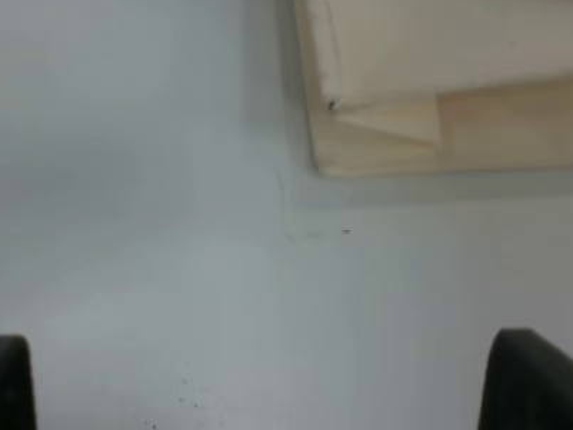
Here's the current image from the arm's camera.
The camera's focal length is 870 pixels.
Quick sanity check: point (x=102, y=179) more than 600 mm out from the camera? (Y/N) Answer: N.
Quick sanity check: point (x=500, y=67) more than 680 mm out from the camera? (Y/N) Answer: N.
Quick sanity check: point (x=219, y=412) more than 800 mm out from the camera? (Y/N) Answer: N.
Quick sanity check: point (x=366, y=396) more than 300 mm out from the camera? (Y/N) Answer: Y.
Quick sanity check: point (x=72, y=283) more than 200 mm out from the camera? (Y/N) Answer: Y.
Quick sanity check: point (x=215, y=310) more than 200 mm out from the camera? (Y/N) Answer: Y.
